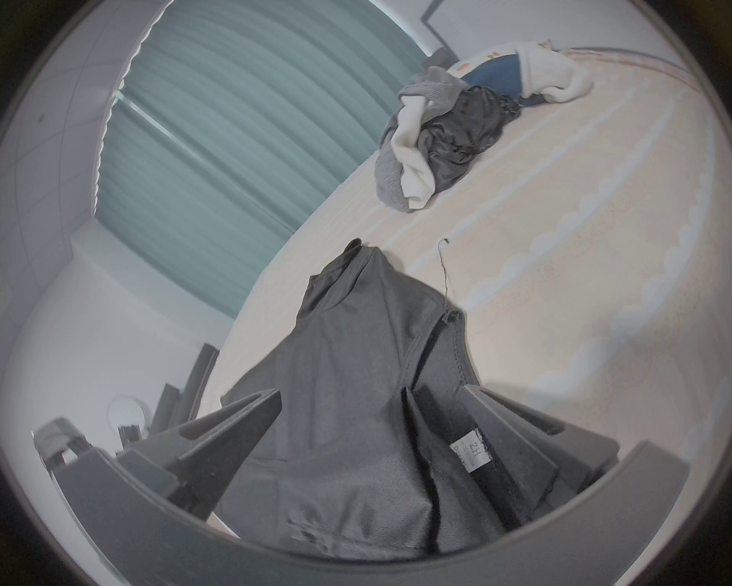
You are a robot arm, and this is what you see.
Query: Identify whichever of the spot at pixel (391, 284) and the spot at pixel (501, 407) lies farther from the camera. Tell me briefly.
Result: The more distant is the spot at pixel (391, 284).
Query: Of the two, the spot at pixel (389, 276) and the spot at pixel (231, 261), which is closest to the camera? Tell me briefly.
Result: The spot at pixel (389, 276) is nearer.
Query: How far back from the lens is the spot at pixel (416, 250)? Tell me briefly.
Result: Somewhere near 21.3 cm.
Query: What distance separates the spot at pixel (389, 276) from the spot at pixel (416, 250)? Tell me briefly.
Result: ~5.0 cm
Query: How far does the spot at pixel (391, 284) sit from the spot at pixel (231, 261)? Tell me briefly.
Result: I'd say 209.8 cm.
Query: The spot at pixel (448, 364) — depth? Tell me briefly.
Result: 12.0 cm.
